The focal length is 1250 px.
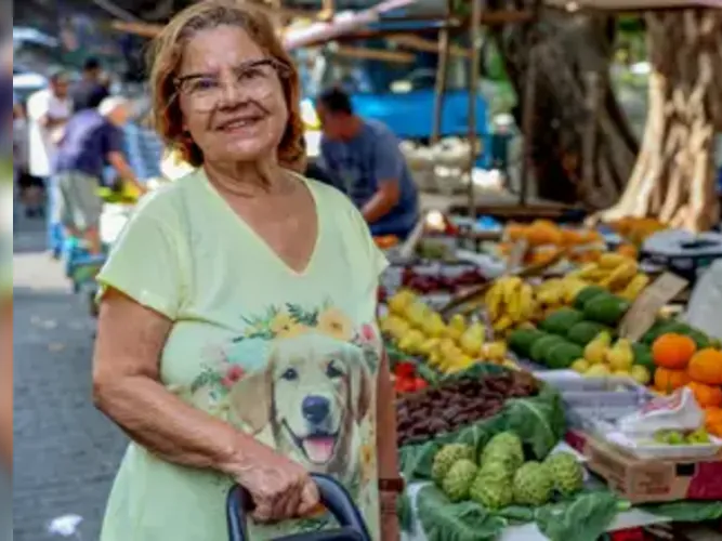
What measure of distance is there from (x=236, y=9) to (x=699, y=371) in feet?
8.51

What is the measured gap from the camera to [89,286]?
10.9 m

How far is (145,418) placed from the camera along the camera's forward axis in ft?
6.88

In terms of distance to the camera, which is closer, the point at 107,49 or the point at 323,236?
the point at 323,236

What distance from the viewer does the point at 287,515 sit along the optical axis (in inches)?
83.1

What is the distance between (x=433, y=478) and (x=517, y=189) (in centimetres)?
1685

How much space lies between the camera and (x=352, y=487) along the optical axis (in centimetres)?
227

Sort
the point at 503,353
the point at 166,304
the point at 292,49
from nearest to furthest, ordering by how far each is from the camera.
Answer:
the point at 166,304, the point at 503,353, the point at 292,49

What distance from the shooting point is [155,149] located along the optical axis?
13729mm

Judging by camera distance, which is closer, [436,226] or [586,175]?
[436,226]

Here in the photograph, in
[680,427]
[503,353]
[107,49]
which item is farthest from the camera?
[107,49]

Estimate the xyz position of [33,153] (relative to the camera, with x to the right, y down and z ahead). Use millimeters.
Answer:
(-3773, -1353, 14606)

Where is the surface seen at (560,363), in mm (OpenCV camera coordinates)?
(817, 380, 5104)

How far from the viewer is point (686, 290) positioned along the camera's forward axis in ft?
24.0

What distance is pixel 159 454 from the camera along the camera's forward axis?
214cm

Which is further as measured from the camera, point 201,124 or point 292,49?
point 292,49

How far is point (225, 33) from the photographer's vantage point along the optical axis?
7.28 ft

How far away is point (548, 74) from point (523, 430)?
42.7ft

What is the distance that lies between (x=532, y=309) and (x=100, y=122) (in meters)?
6.19

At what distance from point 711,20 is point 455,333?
7383 millimetres

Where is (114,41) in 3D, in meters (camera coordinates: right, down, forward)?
(-4.41, -4.10, 22.64)

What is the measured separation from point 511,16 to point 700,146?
3193 millimetres

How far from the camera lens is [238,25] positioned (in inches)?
87.8
